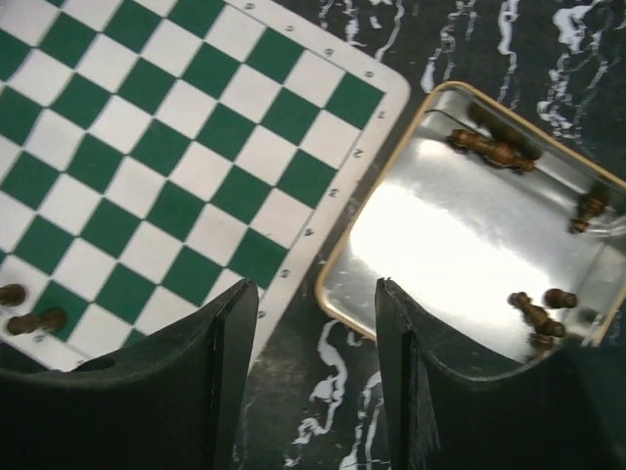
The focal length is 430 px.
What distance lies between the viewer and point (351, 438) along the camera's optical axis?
321 millimetres

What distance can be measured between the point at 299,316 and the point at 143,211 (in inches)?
5.74

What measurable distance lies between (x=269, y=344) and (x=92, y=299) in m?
0.140

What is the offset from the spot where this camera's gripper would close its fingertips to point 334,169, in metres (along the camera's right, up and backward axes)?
(0.017, 0.070, -0.186)

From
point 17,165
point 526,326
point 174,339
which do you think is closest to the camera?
point 174,339

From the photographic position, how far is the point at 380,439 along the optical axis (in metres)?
0.320

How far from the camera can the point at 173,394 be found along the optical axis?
7.3 cm

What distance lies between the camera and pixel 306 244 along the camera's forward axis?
33.1cm

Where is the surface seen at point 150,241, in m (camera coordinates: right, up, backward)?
(-0.125, -0.005, -0.334)

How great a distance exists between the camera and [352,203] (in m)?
0.333

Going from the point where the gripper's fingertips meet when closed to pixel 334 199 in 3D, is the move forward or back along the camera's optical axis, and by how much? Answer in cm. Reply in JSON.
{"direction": "forward", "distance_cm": 18.4}

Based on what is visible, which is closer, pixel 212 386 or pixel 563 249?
pixel 212 386

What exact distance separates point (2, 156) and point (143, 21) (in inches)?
6.02

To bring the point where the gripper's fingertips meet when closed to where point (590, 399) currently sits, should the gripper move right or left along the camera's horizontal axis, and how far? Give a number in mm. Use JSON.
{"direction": "right", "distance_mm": 21}

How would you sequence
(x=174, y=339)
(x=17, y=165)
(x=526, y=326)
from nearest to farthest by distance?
1. (x=174, y=339)
2. (x=526, y=326)
3. (x=17, y=165)

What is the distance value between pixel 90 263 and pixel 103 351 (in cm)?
6.7

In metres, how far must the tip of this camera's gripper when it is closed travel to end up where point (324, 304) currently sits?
0.175

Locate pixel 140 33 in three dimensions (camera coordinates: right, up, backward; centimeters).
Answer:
(-13.8, 16.1, -34.7)

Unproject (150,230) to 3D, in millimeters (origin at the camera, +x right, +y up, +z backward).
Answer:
(-125, 3, -335)

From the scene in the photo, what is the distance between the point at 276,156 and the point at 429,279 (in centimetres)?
15.4

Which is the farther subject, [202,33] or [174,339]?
[202,33]

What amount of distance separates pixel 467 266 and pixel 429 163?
87 millimetres

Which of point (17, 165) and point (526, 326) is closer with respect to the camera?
point (526, 326)

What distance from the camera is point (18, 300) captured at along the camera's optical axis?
0.327 m

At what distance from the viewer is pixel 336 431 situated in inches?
12.66

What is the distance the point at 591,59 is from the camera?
0.339m

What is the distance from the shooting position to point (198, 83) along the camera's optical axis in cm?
34.3
